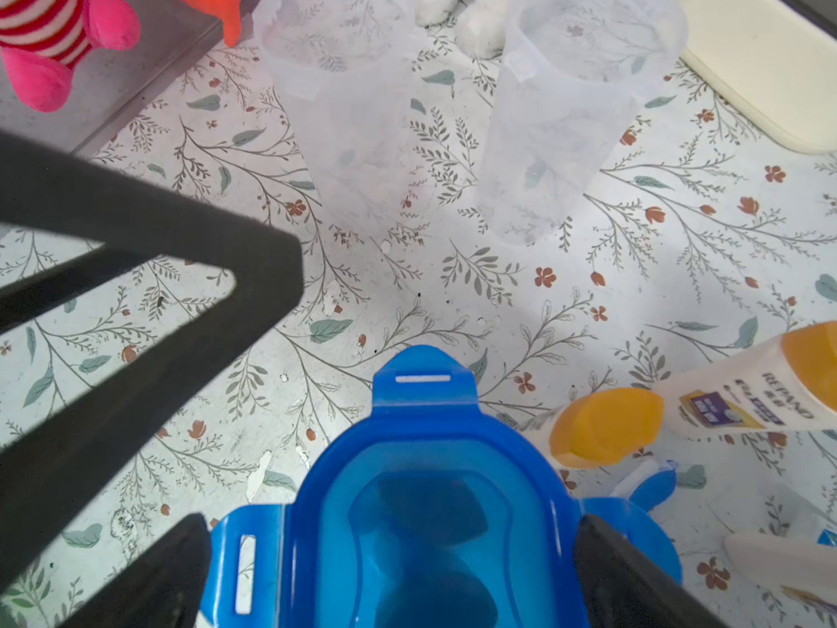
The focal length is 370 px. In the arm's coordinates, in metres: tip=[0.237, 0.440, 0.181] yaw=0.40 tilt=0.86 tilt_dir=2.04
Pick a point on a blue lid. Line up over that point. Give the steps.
Blue lid: pixel (403, 575)
Spot straight below the gripper: (397, 535)
Error right in the picture ~ 0.002 m
Error up in the picture ~ -0.008 m
Picture right, in the arm's axes = (cos(yaw), sin(yaw)) = (cos(0.40), sin(0.40)) = (0.921, 0.389)
Picture up, in the arm's axes = (-sin(yaw), cos(yaw)) = (-0.389, 0.921)
Move = error right * picture right + error up * picture up = 0.002 * (0.921, 0.389) + (-0.008) * (-0.389, 0.921) = (0.005, -0.007) m
Target = tip + move = (0.237, 0.440) + (0.005, -0.007) = (0.242, 0.433) m
Length of the move = sqrt(0.005**2 + (-0.007)**2) = 0.009 m
Already lined up (within 0.02 m)? 0.009 < 0.02, so yes
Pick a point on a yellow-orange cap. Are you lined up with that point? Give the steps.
Yellow-orange cap: pixel (611, 421)
Spot straight below the gripper: (397, 535)
Error right in the picture ~ 0.077 m
Error up in the picture ~ 0.034 m
Picture right, in the arm's axes = (cos(yaw), sin(yaw)) = (cos(0.40), sin(0.40)) = (0.921, 0.389)
Picture up, in the arm's axes = (-sin(yaw), cos(yaw)) = (-0.389, 0.921)
Move = error right * picture right + error up * picture up = 0.077 * (0.921, 0.389) + 0.034 * (-0.389, 0.921) = (0.058, 0.061) m
Target = tip + move = (0.237, 0.440) + (0.058, 0.061) = (0.295, 0.501) m
Length of the move = sqrt(0.058**2 + 0.061**2) = 0.084 m
Lined up (within 0.02 m)? 0.084 >= 0.02, so no
